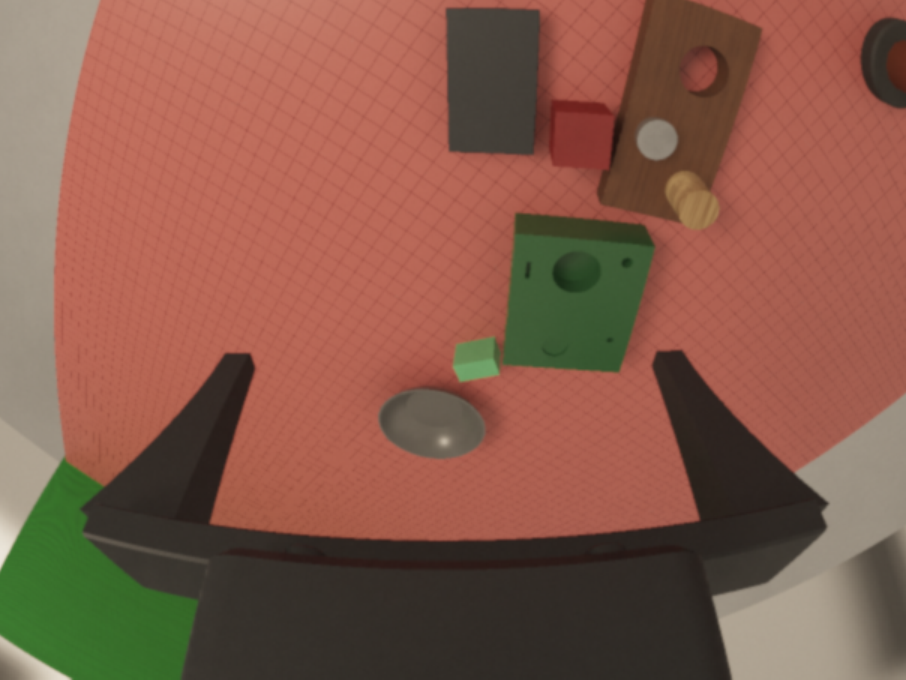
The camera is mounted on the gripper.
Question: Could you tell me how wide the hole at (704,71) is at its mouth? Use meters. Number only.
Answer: 0.045

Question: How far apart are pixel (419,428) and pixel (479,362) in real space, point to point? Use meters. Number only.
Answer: 0.179

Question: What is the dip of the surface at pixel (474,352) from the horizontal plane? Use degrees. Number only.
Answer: 90

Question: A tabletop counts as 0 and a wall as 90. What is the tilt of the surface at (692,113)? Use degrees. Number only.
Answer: 0

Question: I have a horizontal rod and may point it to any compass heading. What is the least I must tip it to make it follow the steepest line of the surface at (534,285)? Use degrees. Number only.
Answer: 1

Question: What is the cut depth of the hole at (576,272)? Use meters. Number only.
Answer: 0.021

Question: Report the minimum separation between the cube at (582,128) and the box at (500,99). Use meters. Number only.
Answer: 0.014

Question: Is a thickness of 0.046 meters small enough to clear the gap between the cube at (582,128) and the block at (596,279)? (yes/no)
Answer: Yes

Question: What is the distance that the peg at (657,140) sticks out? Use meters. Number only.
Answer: 0.011

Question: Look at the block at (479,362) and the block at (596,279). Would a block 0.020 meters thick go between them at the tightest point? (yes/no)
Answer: No

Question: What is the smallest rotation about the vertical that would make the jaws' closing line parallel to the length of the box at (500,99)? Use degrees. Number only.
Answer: 89

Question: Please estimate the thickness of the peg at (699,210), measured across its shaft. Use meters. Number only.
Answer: 0.036

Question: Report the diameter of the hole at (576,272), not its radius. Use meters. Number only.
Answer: 0.045

